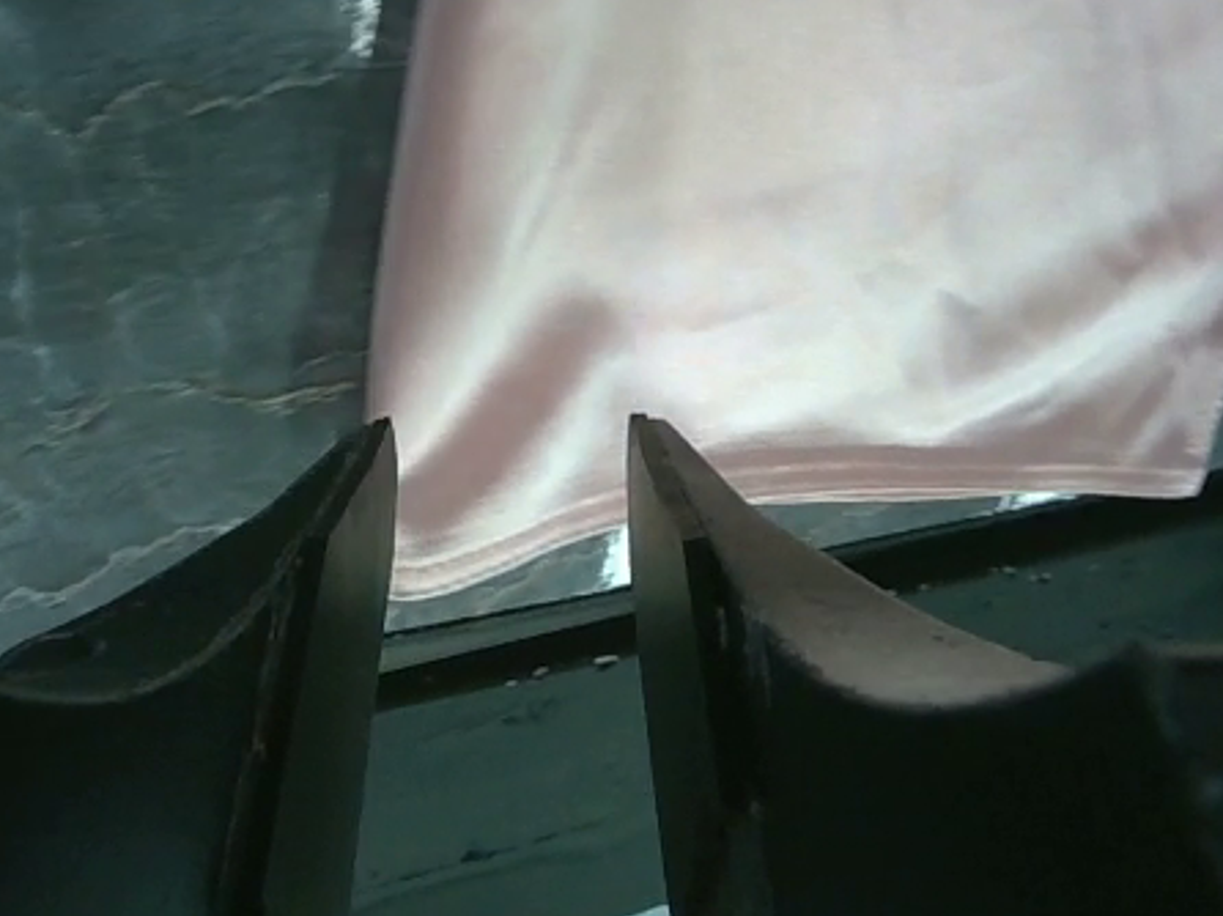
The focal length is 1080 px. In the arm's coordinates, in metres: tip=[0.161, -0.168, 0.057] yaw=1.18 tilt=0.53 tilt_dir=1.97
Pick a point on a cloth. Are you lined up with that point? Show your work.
Cloth: pixel (892, 89)
Spot straight below the gripper: (402, 292)
Error right in the picture ~ 0.100 m
Error up in the picture ~ 0.024 m
Picture right, in the arm's axes = (cos(yaw), sin(yaw)) = (cos(1.18), sin(1.18)) = (0.381, 0.925)
Picture up, in the arm's axes = (-sin(yaw), cos(yaw)) = (-0.925, 0.381)
Move = error right * picture right + error up * picture up = 0.100 * (0.381, 0.925) + 0.024 * (-0.925, 0.381) = (0.016, 0.102) m
New position = tip + move = (0.161, -0.168) + (0.016, 0.102) = (0.177, -0.066) m
Length of the move = sqrt(0.016**2 + 0.102**2) = 0.103 m
Lined up (within 0.02 m)? 0.103 >= 0.02, so no
